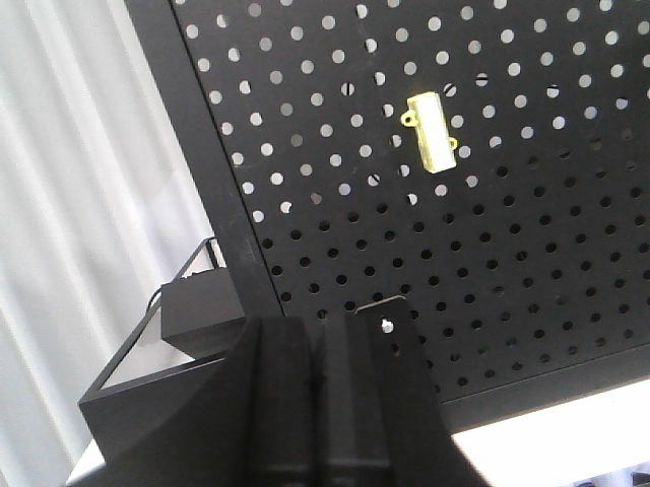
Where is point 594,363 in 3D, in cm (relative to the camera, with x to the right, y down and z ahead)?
(15.6, 8.0, 28.2)

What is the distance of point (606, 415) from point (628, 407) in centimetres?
1.2

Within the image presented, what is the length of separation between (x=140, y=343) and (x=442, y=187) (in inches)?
10.25

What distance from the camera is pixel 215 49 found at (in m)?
0.238

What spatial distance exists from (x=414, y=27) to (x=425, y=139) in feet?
0.172

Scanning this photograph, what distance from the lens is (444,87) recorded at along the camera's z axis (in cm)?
24.8

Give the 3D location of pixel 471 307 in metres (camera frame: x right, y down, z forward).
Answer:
(0.087, 0.048, 0.278)

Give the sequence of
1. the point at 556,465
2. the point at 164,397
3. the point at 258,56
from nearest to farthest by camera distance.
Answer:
the point at 258,56, the point at 556,465, the point at 164,397

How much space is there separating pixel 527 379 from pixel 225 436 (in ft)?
0.859

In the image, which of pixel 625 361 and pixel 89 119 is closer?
pixel 625 361

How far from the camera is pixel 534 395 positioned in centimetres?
28.5

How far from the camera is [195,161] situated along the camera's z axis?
252 millimetres

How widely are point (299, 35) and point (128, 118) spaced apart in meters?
0.776

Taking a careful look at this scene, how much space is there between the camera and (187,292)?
13.53 inches

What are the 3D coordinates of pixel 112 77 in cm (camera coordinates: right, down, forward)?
(-36.7, -26.0, 90.9)

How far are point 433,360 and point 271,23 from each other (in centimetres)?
19.9

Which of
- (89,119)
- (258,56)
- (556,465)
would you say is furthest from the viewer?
(89,119)

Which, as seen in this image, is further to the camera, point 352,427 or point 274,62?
point 274,62

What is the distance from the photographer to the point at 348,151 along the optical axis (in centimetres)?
25.2

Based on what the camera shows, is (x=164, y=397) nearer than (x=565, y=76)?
No

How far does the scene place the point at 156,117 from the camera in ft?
3.098

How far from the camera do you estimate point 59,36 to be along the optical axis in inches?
34.35

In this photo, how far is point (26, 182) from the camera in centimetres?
93.4
